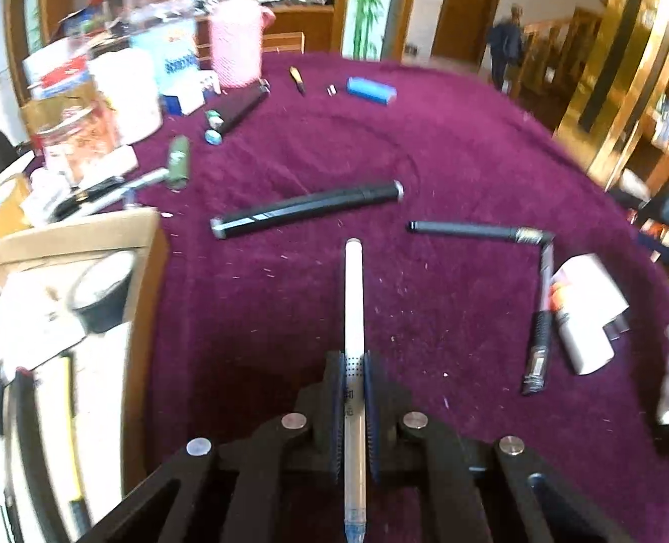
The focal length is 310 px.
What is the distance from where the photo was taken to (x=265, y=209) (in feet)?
0.701

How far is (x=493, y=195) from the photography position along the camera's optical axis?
0.895 ft

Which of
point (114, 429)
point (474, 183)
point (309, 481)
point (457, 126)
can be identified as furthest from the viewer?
point (457, 126)

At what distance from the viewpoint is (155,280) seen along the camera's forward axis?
166 millimetres

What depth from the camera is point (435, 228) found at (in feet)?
0.737

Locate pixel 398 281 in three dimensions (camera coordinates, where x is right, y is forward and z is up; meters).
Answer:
(0.042, 0.198, -0.007)

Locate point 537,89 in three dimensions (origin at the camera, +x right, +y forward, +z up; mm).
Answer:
(2072, 2301, 1928)

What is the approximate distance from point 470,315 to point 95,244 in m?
0.267

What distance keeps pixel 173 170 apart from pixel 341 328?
0.209 meters

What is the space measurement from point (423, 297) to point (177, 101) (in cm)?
38.1

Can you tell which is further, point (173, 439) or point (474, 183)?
point (474, 183)

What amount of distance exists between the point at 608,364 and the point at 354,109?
0.392 metres

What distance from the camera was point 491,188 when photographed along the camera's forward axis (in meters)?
0.280

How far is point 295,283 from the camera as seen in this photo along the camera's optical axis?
0.192m

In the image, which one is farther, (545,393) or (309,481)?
(545,393)

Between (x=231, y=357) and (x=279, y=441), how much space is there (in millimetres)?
101

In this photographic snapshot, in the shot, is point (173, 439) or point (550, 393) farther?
point (550, 393)

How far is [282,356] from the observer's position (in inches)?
6.37

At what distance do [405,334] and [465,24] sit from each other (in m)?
5.139

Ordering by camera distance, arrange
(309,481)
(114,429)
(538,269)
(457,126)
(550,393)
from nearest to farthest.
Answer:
(309,481), (114,429), (550,393), (538,269), (457,126)

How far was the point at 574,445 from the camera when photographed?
0.414 ft

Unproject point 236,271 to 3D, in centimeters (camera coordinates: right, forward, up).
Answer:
(-6.3, 19.4, 0.0)

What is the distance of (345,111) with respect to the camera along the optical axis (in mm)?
357
